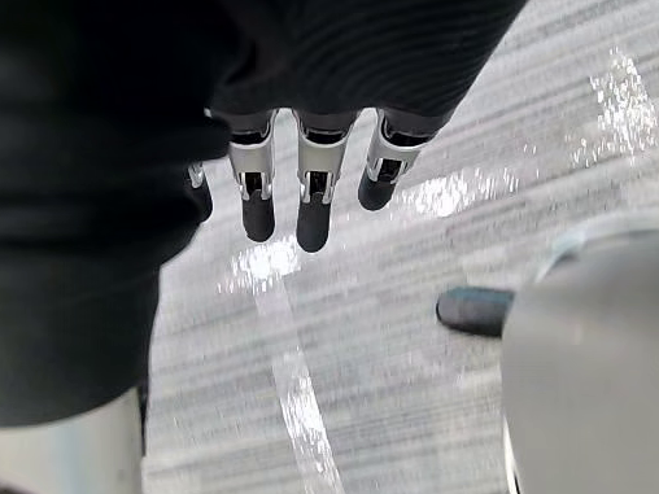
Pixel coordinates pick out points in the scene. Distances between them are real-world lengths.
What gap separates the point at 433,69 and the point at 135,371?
0.067 meters

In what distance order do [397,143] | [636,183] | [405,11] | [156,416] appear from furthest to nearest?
[156,416]
[636,183]
[397,143]
[405,11]

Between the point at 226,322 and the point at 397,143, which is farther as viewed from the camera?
the point at 226,322

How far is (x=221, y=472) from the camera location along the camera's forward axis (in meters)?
0.574

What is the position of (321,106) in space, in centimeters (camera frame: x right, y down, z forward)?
(-0.2, -2.5, 7.1)

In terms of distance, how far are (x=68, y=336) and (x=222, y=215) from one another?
61.2cm

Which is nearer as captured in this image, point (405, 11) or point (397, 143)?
point (405, 11)

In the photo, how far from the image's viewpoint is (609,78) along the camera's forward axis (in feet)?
1.803

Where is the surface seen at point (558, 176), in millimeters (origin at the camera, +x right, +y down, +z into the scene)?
(291, -89, 541)

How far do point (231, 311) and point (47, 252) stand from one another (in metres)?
0.590

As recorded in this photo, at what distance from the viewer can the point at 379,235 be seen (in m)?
0.575

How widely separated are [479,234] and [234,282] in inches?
14.35

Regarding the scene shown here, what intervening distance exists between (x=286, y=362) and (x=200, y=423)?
6.90 inches

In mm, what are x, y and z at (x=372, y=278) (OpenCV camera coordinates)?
(60, 45, 567)

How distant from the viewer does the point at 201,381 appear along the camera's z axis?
1.975 ft

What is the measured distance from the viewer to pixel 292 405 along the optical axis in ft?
1.856

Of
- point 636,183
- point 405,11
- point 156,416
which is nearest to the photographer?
point 405,11

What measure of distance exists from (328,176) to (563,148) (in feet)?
1.669

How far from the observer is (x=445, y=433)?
521 millimetres

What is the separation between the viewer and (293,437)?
559 mm

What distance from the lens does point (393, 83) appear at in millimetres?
66

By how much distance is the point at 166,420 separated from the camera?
1.989ft

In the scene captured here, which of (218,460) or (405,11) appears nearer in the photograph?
(405,11)
